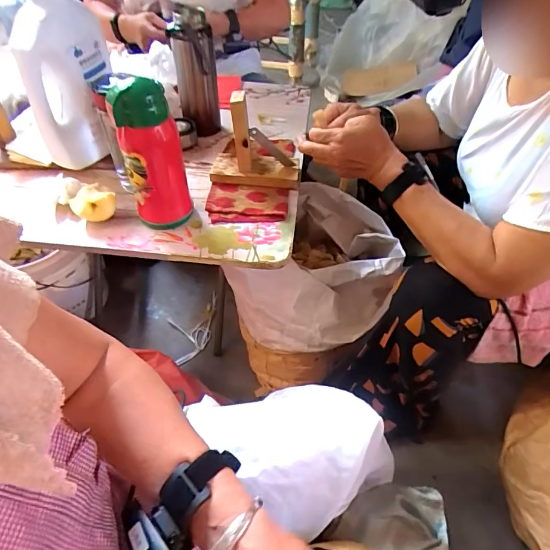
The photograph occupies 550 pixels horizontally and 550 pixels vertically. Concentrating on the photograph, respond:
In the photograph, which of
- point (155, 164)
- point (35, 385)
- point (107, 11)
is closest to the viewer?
point (35, 385)

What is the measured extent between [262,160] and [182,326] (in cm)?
53.6

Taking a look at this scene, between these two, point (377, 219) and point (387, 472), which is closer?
point (387, 472)

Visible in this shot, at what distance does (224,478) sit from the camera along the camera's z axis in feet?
1.057

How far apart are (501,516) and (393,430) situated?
24.0cm

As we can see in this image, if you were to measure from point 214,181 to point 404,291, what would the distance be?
35.9 cm

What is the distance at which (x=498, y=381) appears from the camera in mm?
941

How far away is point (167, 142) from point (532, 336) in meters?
0.611

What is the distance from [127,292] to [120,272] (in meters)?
0.062

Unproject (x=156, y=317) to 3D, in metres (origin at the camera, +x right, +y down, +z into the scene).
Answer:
(-0.326, 0.115, 1.095)

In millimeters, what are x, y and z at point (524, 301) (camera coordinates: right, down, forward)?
(366, 39, 586)

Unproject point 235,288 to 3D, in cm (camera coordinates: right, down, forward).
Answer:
(-7.8, 2.7, 78.8)

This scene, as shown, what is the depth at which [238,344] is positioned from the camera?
1.008 metres

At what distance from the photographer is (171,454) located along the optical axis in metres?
0.329

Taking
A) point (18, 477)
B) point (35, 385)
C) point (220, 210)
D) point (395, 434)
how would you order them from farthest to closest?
point (395, 434) > point (220, 210) > point (35, 385) > point (18, 477)

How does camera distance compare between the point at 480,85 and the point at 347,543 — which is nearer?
the point at 347,543

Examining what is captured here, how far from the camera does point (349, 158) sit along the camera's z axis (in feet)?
1.918

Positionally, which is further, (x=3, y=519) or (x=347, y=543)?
(x=347, y=543)

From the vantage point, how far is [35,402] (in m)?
0.220

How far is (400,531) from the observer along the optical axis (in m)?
0.453

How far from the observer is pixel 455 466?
2.716ft

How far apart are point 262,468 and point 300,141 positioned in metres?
0.459

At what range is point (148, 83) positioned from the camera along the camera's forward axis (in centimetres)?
49.1
